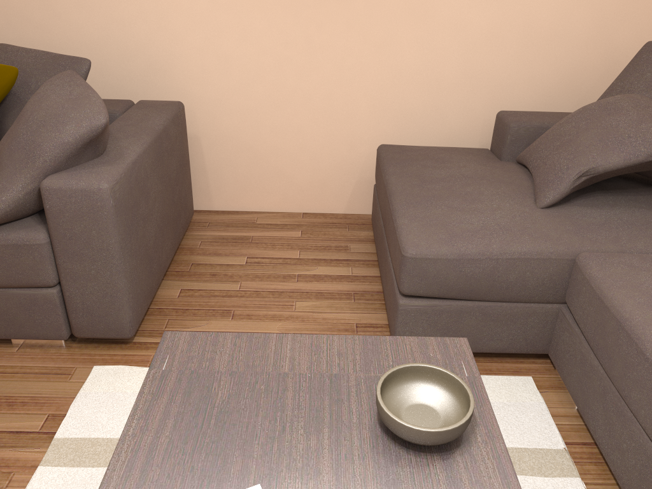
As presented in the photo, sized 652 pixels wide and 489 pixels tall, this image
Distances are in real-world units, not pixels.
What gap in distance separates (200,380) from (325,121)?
7.44ft

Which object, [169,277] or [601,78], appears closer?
[169,277]

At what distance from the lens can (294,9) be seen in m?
3.09

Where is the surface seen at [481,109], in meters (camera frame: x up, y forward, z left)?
(0.80, 3.35, -0.92)

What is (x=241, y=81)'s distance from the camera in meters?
3.27

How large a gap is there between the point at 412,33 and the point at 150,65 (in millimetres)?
1499

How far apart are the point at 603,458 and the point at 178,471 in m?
1.50

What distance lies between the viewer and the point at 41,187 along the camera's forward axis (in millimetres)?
2034

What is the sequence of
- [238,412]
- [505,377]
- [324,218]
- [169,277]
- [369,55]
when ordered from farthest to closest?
1. [324,218]
2. [369,55]
3. [169,277]
4. [505,377]
5. [238,412]

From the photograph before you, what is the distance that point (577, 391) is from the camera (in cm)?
207

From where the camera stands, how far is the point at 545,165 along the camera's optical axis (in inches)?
98.3

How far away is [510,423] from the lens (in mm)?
2073

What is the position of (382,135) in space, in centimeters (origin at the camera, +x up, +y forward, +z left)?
(66, 342, -35)

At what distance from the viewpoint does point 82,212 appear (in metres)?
2.07

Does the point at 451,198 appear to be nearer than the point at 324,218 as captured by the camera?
Yes

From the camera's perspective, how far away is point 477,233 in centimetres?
220

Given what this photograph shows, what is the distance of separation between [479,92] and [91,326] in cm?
243

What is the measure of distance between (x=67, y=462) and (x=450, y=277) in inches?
58.5

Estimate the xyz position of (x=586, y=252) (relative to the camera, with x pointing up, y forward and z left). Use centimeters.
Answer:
(-3, 211, -97)

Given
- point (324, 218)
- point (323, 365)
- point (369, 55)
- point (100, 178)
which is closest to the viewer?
point (323, 365)

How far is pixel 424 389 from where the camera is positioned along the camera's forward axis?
137cm

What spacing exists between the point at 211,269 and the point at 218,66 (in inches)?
46.2

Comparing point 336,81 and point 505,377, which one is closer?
point 505,377
